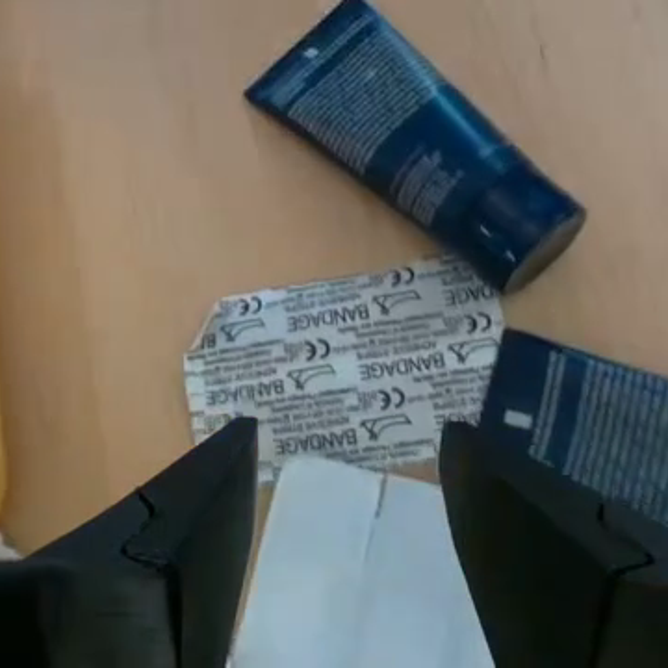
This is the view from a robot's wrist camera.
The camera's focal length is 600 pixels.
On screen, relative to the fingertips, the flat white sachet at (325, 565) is lower.
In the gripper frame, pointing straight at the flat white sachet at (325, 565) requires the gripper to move down.
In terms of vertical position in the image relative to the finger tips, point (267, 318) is further up.
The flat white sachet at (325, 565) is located 0.063 meters from the end effector's fingertips.
